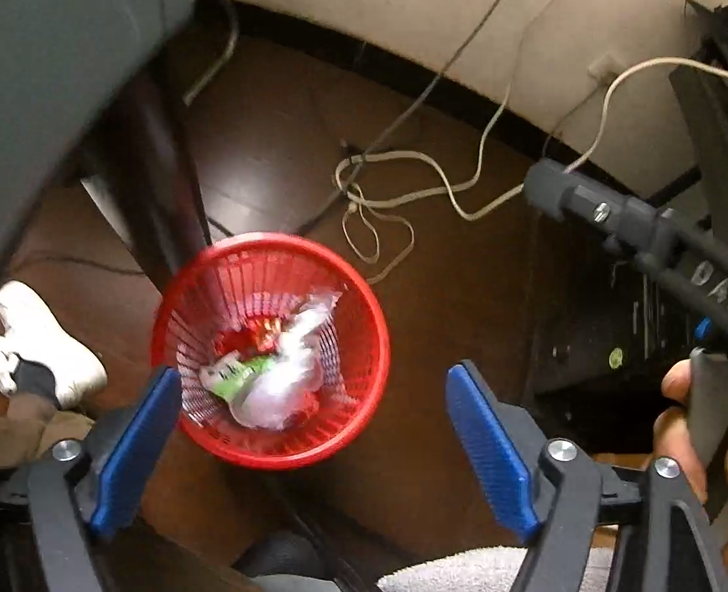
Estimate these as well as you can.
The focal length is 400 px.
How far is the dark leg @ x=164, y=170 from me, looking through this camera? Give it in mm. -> 229 mm.
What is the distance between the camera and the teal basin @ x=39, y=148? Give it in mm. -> No teal basin in this image.
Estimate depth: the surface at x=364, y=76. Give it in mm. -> 997 mm.
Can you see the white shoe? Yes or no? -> Yes.
